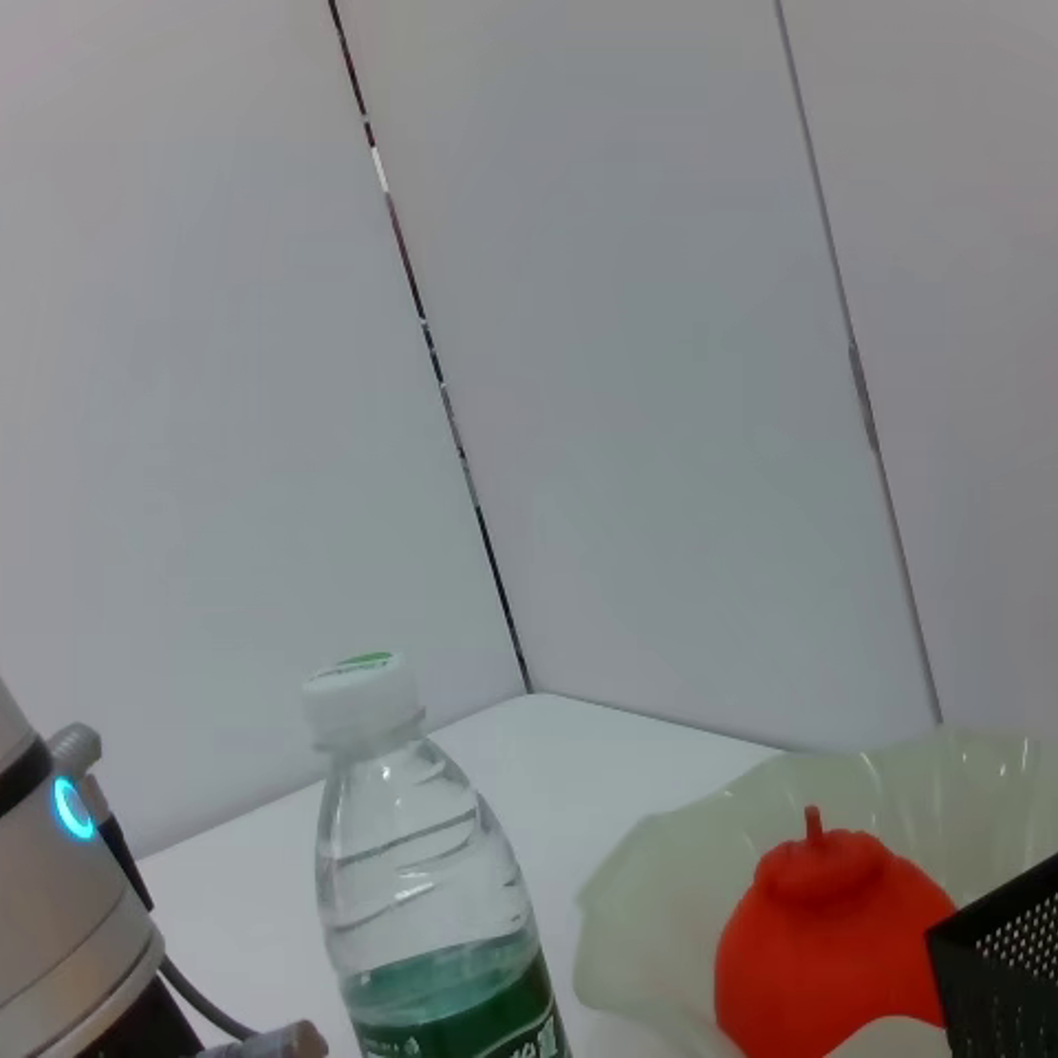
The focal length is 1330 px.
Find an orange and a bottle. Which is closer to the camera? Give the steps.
Orange: pixel (821, 937), depth ≈ 41.8 cm
Bottle: pixel (413, 880), depth ≈ 37.7 cm
Compare the depths: 37.7 < 41.8
Answer: bottle
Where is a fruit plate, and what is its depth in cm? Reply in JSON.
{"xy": [1052, 794], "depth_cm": 50.1}
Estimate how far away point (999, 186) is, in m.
0.492
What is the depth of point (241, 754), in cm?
87.5
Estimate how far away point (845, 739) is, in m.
0.682
